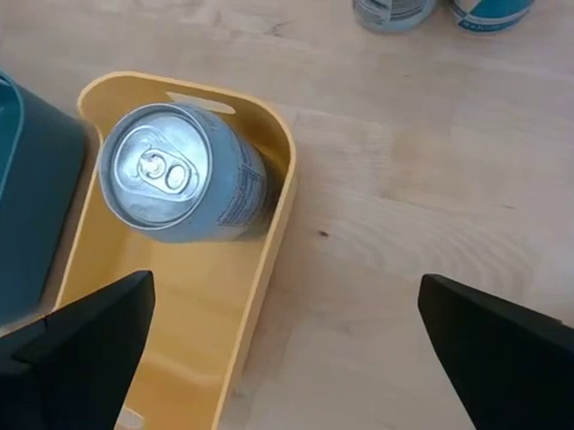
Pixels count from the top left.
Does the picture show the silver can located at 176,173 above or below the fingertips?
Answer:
above
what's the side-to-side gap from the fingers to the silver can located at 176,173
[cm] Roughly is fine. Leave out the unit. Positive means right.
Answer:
-4
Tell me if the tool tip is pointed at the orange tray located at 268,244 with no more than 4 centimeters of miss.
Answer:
yep
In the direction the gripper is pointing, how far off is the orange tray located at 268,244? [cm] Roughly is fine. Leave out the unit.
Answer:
8
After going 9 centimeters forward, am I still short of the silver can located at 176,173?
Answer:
nope
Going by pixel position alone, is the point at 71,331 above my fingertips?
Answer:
nope
